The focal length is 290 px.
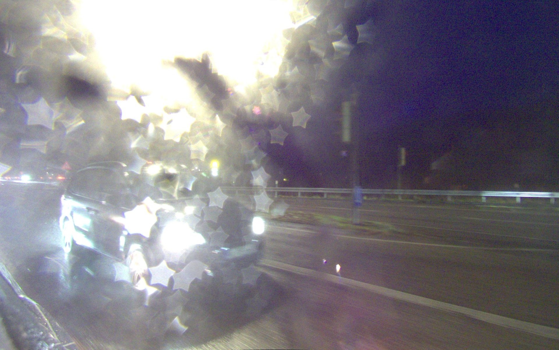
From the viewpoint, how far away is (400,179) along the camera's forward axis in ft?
80.6

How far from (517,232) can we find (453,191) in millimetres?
12064

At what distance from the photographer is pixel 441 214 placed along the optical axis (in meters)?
11.3

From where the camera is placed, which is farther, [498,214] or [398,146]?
[398,146]

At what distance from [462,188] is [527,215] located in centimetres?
1328

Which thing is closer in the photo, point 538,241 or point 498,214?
point 538,241

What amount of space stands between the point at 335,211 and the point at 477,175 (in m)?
15.0

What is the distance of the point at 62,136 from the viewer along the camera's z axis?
26.6 metres

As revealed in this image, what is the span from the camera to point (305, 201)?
18.8 meters

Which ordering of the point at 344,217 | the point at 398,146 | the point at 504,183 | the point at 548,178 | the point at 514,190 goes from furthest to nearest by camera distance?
the point at 548,178 → the point at 504,183 → the point at 514,190 → the point at 398,146 → the point at 344,217

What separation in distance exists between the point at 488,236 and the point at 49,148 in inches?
1259

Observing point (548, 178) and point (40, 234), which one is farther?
point (548, 178)

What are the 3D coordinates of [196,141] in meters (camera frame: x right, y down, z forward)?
(-3.68, -1.49, 13.61)

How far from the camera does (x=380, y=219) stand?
393 inches

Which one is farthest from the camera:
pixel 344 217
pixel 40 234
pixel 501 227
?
pixel 344 217

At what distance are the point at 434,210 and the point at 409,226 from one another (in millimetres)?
4969

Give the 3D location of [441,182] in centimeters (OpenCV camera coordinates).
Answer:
(1271, 62, 2215)

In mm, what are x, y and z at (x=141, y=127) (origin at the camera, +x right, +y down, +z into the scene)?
(-15041, -5150, 32728)

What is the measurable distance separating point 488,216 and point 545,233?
3.24 metres

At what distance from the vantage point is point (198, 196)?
532 cm

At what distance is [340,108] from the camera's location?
8.40 m

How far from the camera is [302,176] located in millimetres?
27487

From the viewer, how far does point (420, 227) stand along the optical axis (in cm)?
829
